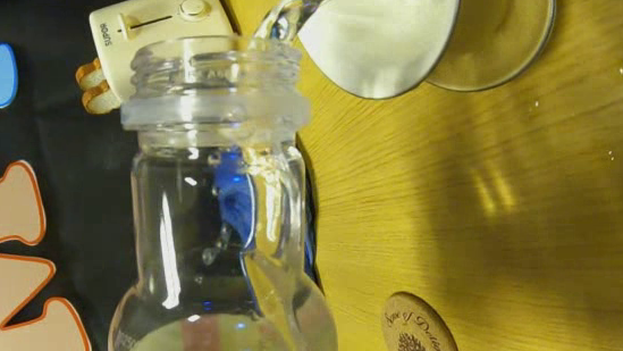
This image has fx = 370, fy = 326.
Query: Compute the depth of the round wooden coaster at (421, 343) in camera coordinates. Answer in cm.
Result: Approximately 24.6 cm
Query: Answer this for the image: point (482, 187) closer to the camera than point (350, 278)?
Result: Yes
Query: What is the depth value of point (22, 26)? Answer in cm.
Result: Approximately 45.3 cm
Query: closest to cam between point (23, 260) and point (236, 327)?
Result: Point (236, 327)
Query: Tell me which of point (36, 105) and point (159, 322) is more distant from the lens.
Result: Point (36, 105)
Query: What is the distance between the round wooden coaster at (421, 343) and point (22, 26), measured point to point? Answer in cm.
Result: Approximately 78.3 cm
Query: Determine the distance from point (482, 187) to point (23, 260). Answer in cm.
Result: Approximately 57.2 cm
